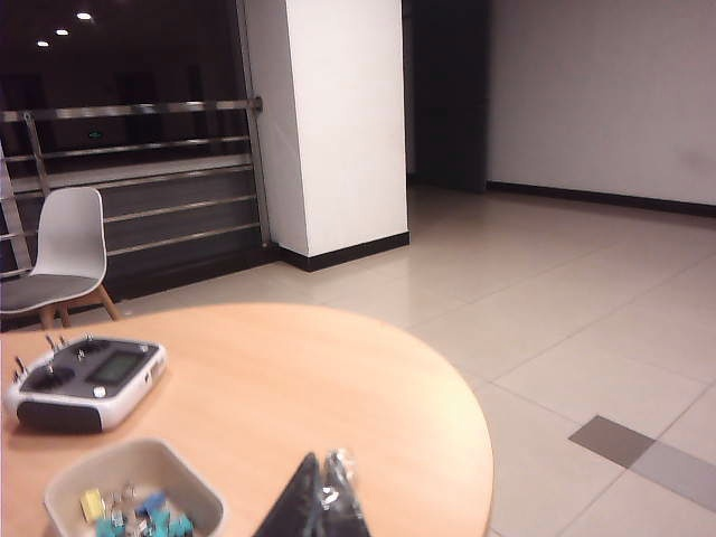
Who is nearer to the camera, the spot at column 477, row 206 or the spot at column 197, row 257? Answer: The spot at column 197, row 257.
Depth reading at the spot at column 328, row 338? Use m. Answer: Roughly 0.85 m.
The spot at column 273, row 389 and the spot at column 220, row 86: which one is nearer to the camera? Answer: The spot at column 273, row 389.
